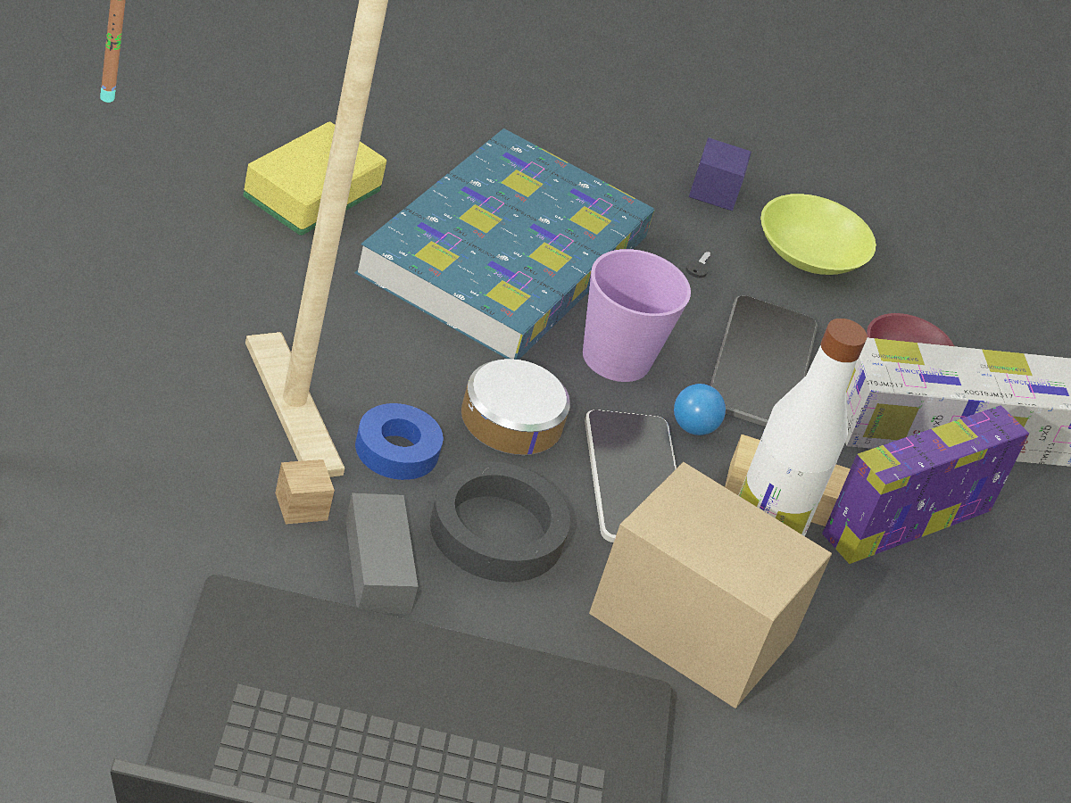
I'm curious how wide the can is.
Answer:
Roughly 0.08 m.
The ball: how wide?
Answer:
Roughly 0.04 m.
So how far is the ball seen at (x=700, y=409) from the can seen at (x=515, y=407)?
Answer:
Roughly 0.16 m.
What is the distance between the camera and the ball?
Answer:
Roughly 1.83 m.
